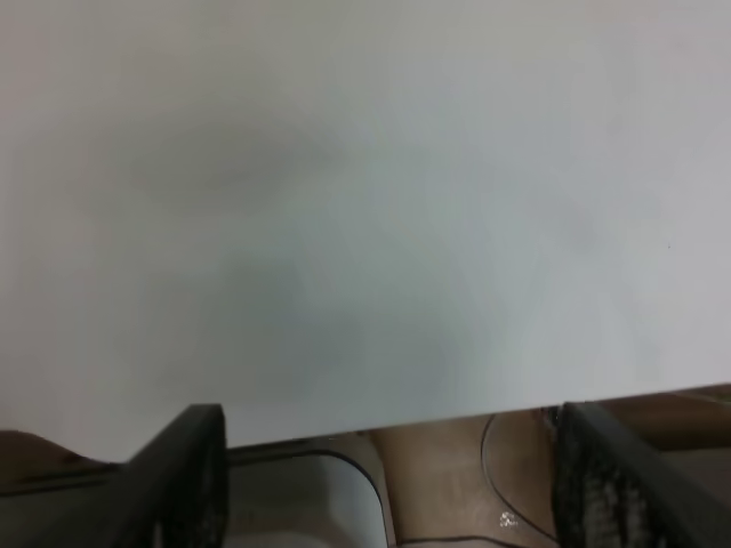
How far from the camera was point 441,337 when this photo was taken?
12.90 inches

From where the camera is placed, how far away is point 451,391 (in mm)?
330

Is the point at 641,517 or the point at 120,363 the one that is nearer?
the point at 641,517

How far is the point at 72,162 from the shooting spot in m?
0.33

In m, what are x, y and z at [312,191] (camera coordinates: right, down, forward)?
(-0.024, -0.041, 0.325)

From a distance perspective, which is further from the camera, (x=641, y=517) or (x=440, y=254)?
(x=440, y=254)

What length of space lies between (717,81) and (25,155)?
32.0 cm

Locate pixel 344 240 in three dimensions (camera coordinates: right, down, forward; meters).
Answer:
(-0.009, -0.018, 0.326)

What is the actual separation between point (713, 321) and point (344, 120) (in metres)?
0.19

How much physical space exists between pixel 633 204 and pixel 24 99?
0.945 ft

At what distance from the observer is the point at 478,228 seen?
0.32 metres

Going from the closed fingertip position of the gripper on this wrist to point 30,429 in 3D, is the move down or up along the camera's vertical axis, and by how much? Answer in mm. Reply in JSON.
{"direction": "down", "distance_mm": 45}

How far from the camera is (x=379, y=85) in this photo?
1.041 feet

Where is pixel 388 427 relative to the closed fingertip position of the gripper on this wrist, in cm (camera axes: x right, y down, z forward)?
(0.8, 4.2, 21.6)

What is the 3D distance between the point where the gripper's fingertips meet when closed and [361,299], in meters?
0.21

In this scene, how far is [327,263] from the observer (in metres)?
0.33

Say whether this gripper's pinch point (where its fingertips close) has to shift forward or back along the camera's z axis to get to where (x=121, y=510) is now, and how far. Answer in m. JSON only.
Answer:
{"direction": "back", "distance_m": 0.036}

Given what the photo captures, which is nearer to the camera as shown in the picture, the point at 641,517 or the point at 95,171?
the point at 641,517

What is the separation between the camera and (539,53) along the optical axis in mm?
311

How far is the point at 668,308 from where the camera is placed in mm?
319

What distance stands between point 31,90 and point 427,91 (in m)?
0.19

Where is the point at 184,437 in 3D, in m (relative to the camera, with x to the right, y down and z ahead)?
(-0.026, 0.023, 0.102)

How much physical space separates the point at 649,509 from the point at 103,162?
0.30 metres

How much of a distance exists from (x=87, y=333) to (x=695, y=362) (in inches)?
11.37

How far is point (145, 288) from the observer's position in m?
0.34
